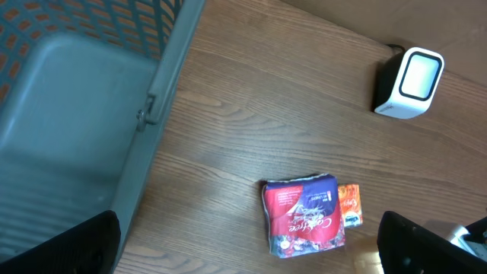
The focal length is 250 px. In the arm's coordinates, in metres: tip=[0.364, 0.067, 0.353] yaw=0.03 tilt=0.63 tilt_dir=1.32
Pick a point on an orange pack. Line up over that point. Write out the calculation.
Orange pack: at (348, 193)
Spot straight below the gripper: (203, 185)
Gap right in the image ≈ 0.265 m
Gap up in the image ≈ -0.013 m
Image right, in the arm's axes = (cos(yaw), sin(yaw)) = (cos(0.03), sin(0.03)) = (1.000, 0.030)
Image up, in the arm's axes = (-sin(yaw), cos(yaw)) = (-0.030, 1.000)
Move = gap right × image right + gap up × image up = 0.265 × (1.000, 0.030) + (-0.013) × (-0.030, 1.000) = (0.265, -0.005) m
Target = tip + move = (0.364, 0.067) + (0.265, -0.005) = (0.629, 0.062) m
Distance to move = √(0.265² + (-0.005)²) = 0.265 m
Lined up before the move (within 0.02 m)? 0.265 ≥ 0.02, so no
